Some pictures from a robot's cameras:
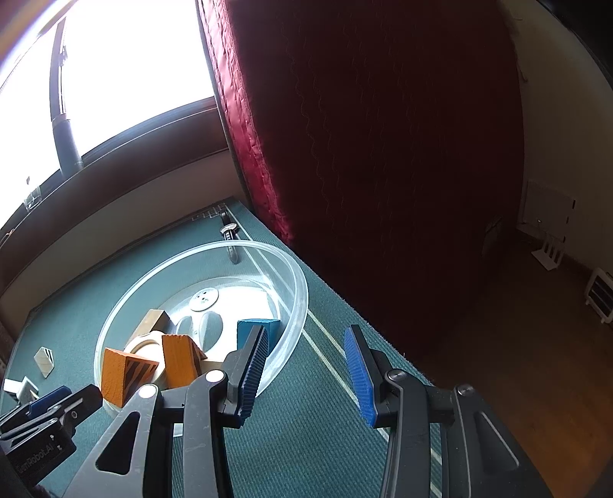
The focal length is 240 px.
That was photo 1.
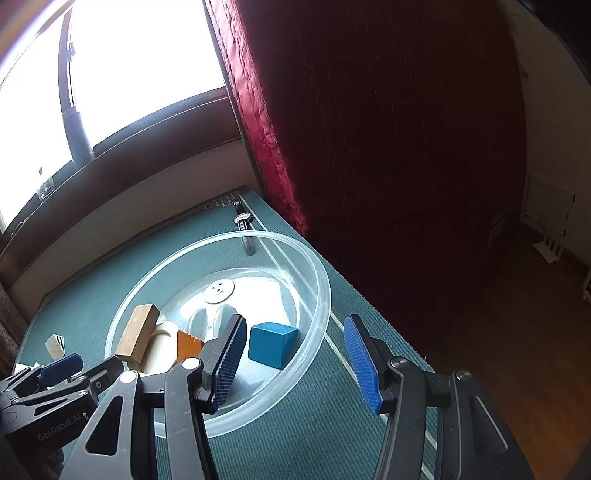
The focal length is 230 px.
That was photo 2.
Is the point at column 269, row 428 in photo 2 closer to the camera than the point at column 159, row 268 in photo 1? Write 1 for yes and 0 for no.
1
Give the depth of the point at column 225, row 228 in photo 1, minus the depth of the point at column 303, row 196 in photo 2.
6.0 cm.
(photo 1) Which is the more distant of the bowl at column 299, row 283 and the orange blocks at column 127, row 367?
The bowl.
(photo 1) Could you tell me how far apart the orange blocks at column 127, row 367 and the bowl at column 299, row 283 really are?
About 15.0 cm.
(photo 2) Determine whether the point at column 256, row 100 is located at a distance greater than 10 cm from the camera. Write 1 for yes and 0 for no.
1
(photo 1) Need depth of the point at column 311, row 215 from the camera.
About 35.4 cm.
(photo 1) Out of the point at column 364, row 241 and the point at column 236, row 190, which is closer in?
The point at column 364, row 241.
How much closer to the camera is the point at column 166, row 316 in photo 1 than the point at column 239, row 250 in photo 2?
6.1 cm.
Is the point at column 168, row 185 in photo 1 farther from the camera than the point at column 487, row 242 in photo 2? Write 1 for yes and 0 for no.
0
